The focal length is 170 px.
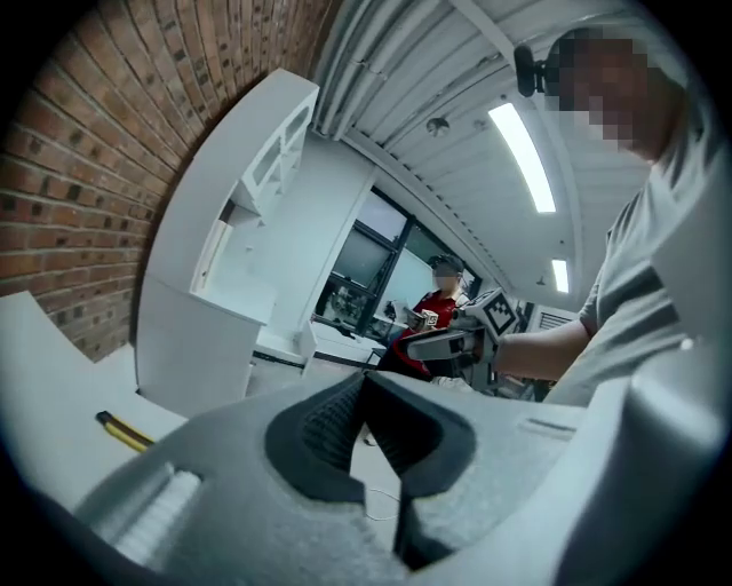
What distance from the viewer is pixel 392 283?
279.2cm

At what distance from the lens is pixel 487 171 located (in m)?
1.508

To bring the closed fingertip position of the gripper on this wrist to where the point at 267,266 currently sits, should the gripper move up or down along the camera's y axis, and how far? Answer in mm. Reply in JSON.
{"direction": "up", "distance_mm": 323}

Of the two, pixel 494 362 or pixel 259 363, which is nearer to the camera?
pixel 494 362

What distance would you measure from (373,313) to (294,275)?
1.359 m

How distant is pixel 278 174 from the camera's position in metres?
1.036

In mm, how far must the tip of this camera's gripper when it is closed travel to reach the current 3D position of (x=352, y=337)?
2462

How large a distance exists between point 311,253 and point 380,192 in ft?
4.845

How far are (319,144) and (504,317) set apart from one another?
2.449 meters

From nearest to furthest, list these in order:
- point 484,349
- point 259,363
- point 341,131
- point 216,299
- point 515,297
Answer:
point 484,349 < point 216,299 < point 259,363 < point 341,131 < point 515,297

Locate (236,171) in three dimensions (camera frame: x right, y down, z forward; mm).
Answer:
(-519, -484, 514)

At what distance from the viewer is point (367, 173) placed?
201.8cm

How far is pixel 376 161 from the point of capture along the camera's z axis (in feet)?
6.333

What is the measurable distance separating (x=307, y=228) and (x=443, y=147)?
1.826m

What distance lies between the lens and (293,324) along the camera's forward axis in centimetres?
198.1

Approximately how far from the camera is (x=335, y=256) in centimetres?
204.6

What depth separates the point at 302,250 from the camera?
186.6cm

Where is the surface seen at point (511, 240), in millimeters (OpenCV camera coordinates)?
(2520, -859, 2372)

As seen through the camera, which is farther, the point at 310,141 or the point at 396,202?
the point at 396,202

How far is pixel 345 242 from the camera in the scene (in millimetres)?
2362

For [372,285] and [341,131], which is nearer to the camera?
[341,131]

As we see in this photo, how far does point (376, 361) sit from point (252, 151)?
2.649 meters

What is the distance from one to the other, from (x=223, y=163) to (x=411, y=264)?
2.771 meters

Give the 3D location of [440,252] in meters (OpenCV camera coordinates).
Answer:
(1.478, -0.752, 3.152)

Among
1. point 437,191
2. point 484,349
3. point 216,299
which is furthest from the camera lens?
point 437,191

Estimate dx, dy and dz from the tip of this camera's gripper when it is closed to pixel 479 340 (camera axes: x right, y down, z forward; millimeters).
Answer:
(164, 21, 116)

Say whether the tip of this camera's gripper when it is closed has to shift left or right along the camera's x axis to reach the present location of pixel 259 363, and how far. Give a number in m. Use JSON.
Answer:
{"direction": "left", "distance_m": 0.510}
